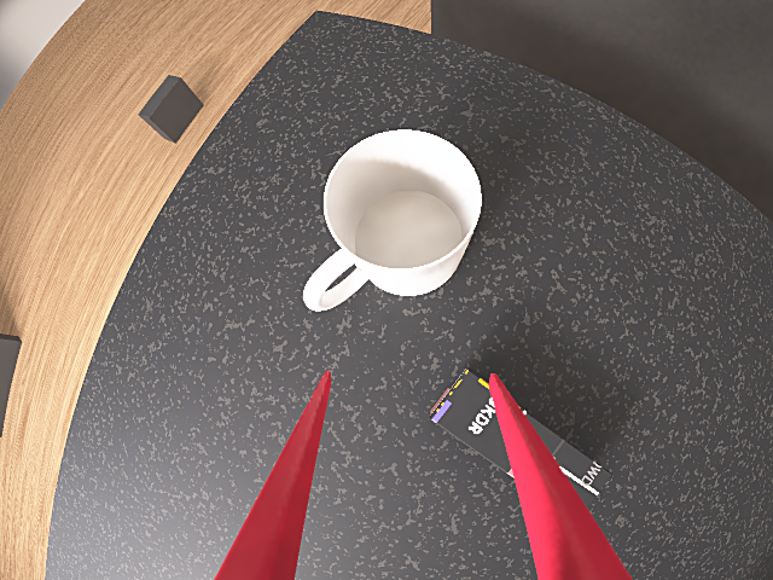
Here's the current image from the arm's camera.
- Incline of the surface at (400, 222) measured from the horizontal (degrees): 0
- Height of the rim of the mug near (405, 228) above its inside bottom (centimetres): 6
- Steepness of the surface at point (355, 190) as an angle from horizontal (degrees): 88
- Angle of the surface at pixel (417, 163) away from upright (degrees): 2
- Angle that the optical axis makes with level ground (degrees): 77
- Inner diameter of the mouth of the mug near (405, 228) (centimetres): 7
